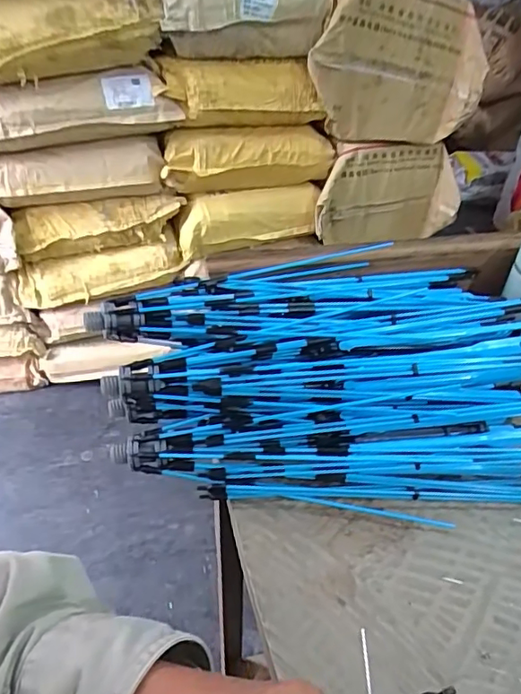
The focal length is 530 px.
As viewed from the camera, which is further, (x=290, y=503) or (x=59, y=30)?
(x=59, y=30)

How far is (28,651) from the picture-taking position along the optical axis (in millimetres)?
229

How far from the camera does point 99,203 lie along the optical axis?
129.2 cm

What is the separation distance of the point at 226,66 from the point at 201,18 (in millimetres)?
111

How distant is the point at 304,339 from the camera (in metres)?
0.367

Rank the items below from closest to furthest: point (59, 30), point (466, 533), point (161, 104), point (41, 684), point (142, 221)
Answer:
point (41, 684) < point (466, 533) < point (59, 30) < point (161, 104) < point (142, 221)

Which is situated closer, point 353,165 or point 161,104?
point 161,104

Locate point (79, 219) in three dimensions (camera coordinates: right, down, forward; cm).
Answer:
(-43.1, -30.2, 130.1)

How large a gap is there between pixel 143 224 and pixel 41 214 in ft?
0.752

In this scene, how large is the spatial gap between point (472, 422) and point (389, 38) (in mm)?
1129

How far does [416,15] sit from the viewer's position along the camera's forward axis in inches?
47.44

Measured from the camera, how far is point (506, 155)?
2.361 meters

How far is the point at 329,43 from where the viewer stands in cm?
117.0

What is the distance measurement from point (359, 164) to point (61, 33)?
0.705 metres

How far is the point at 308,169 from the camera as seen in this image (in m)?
1.361

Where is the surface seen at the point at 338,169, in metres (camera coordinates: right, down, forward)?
(0.198, -0.445, 1.357)

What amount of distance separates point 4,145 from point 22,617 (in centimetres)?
114.2

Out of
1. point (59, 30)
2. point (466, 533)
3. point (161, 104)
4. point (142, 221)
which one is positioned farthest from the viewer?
point (142, 221)

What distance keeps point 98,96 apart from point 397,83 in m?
0.669

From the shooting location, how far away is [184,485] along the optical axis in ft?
4.031

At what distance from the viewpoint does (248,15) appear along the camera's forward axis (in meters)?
1.174

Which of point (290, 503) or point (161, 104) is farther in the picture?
point (161, 104)

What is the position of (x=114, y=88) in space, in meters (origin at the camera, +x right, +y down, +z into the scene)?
(-0.304, -0.537, 1.149)
